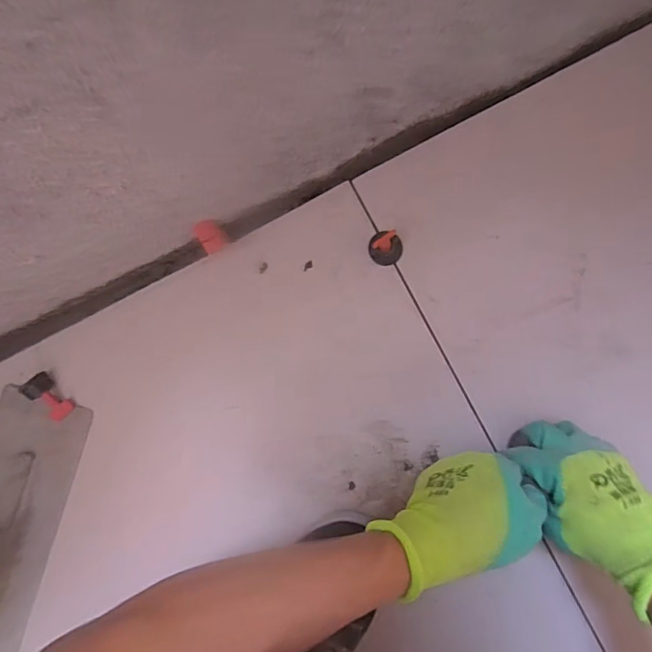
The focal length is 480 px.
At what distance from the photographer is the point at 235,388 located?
50.7cm

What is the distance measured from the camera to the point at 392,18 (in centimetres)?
30.1

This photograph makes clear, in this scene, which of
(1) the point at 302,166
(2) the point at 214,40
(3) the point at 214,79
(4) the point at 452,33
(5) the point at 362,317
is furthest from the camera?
(5) the point at 362,317

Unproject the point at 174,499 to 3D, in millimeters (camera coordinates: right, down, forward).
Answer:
(-158, 180, 516)

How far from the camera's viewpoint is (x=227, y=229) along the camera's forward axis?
48.9 cm

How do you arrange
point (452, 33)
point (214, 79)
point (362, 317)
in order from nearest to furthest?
point (214, 79), point (452, 33), point (362, 317)

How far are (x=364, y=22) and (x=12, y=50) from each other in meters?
0.194

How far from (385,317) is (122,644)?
33.2 cm

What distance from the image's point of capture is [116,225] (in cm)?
40.1

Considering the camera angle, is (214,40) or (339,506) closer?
(214,40)

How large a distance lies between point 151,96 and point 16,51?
74mm

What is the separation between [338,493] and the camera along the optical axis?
472mm

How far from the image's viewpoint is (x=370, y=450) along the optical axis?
0.477 metres

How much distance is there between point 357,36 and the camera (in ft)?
0.982

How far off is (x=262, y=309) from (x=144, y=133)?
228 mm

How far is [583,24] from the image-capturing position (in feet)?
1.359

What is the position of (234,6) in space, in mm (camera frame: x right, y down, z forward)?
(-48, -167, 243)

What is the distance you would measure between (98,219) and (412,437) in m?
0.341

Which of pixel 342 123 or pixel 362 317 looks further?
pixel 362 317

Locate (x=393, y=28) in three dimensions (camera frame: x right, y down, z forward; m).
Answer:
(0.045, -0.200, 0.310)

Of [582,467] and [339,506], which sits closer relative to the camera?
[582,467]

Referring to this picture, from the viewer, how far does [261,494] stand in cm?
49.4

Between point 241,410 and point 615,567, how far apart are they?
0.344 meters
